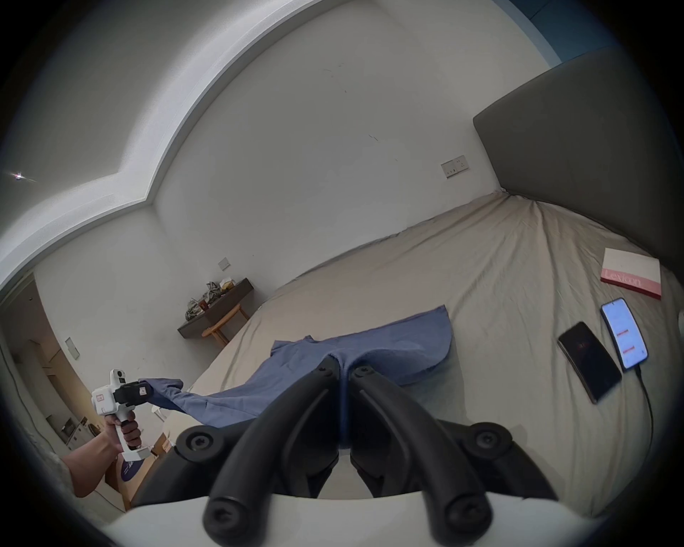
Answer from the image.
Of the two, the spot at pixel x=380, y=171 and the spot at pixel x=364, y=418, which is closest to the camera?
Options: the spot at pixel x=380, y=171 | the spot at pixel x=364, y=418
the spot at pixel x=364, y=418
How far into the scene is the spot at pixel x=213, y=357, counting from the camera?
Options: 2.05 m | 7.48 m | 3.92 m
2.05 m
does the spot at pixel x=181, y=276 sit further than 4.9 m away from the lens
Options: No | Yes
No
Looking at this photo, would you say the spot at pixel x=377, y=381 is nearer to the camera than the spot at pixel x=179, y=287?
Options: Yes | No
Yes
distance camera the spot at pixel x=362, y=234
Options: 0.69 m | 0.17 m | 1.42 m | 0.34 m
1.42 m
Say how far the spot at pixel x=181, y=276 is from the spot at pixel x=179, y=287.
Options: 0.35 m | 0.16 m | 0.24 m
0.16 m
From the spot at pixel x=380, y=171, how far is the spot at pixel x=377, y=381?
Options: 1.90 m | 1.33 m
1.33 m
